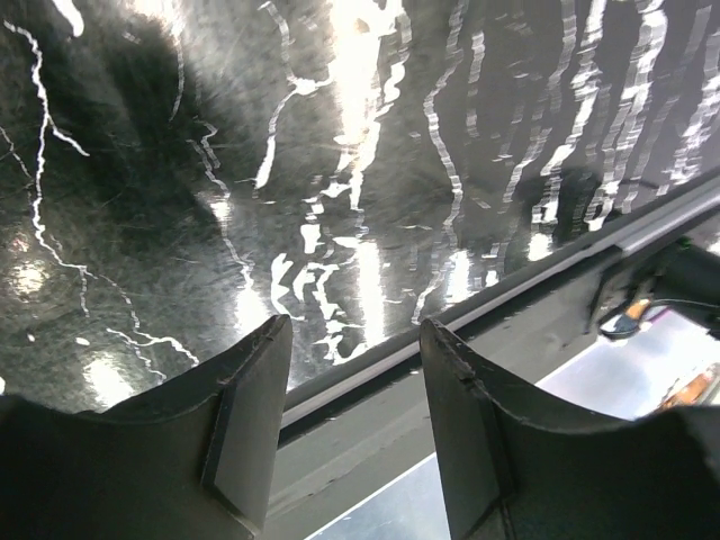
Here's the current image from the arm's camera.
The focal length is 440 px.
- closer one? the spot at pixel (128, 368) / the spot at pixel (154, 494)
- The spot at pixel (154, 494).
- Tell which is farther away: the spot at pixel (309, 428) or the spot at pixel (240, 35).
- The spot at pixel (309, 428).
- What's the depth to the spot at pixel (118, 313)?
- 15.8 cm.
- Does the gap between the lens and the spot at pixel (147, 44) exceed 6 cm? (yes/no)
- Yes.
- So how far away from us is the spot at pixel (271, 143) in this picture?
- 15.6 cm.
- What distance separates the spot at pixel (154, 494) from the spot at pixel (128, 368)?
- 13.2 cm.
